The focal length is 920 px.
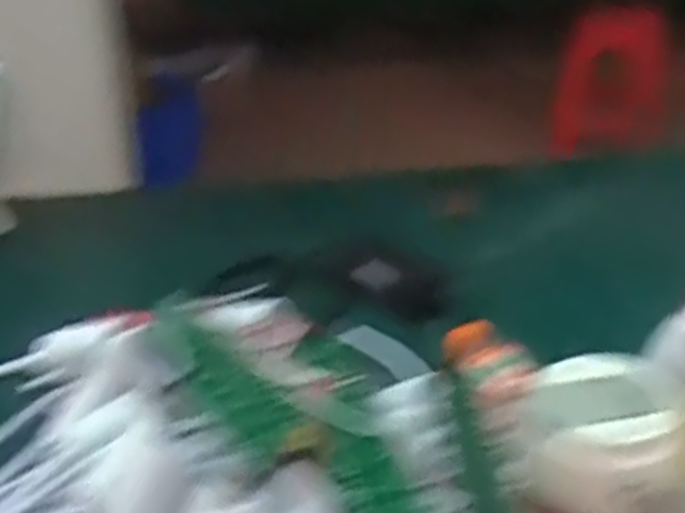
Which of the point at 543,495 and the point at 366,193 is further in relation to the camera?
the point at 366,193

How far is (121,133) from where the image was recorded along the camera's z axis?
270.9 centimetres

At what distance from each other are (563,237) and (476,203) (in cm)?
11.0

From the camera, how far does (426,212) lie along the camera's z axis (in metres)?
1.03

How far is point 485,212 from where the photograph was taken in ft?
3.44

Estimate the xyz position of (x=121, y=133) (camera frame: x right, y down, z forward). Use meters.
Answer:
(-0.631, -0.354, 2.709)

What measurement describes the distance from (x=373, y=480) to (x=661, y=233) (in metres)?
0.74

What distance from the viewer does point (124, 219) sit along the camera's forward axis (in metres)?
1.61

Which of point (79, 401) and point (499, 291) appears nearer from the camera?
point (79, 401)

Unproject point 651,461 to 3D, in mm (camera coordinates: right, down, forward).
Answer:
(157, 104, 457)

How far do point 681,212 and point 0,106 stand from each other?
0.79 meters

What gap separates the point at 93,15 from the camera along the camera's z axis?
2.42 meters

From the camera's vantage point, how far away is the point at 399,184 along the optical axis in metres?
1.03

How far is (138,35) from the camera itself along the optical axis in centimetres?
266.4

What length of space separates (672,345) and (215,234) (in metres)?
1.20

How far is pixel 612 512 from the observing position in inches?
18.01

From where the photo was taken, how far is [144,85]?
9.124 feet

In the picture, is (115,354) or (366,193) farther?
(366,193)

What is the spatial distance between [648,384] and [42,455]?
32.9cm

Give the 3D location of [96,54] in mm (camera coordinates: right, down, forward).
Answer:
(-643, -531, 2479)

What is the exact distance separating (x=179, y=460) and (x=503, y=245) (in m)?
0.68
